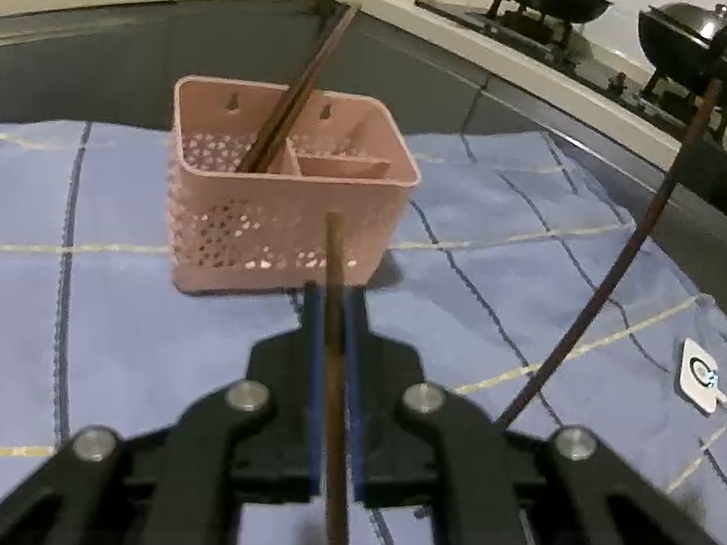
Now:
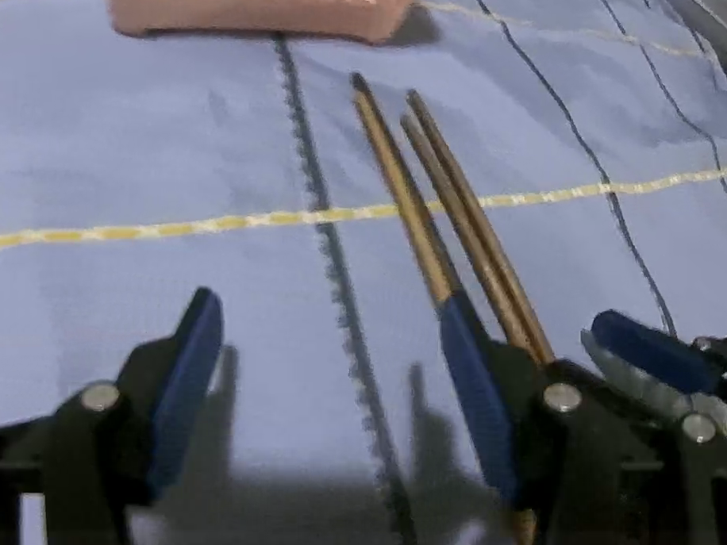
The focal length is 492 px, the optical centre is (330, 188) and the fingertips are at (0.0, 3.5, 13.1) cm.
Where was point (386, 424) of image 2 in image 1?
out of view
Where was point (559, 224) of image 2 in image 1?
[490, 401]
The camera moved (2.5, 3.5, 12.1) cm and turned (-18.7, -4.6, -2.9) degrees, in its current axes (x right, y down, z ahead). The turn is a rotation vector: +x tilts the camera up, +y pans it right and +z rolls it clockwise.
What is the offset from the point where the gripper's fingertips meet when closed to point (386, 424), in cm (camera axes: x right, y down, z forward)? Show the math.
Same point in image 1: out of view, so can't triangulate
Depth by eye ≈ 14.9 cm
Right of the camera ≈ 1.9 cm
Down from the camera ≈ 7.8 cm
Offset = (right, down, depth) − fingertips = (1.9, 7.8, 14.9) − (0.0, 3.5, 13.1) = (1.9, 4.3, 1.8) cm
Between the fingers? no
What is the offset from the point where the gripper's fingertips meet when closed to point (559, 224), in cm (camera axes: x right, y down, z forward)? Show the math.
Same point in image 1: (490, 401)
Lens distortion: large, but it has little effect on this depth
Without the rotation = (490, 401) rotated by (18.7, 4.6, 2.9) degrees = (513, 240)
Parallax in x = 513 − 559 = -46 px
Pixels from centre = 513 − 330 = 183 px
Depth = (focal length × move right − pixels from centre × move ahead) / parallax = (492 × 2.5 − 183 × 12.1) / (-46) = (1230 − 2214.3) / (-46) = -984.3 / (-46) = 21.4 cm
Right of the camera ≈ 10.9 cm
Down from the camera ≈ 1.7 cm
Offset = (right, down, depth) − fingertips = (10.9, 1.7, 21.4) − (0.0, 3.5, 13.1) = (10.9, -1.8, 8.3) cm
Between the fingers? no
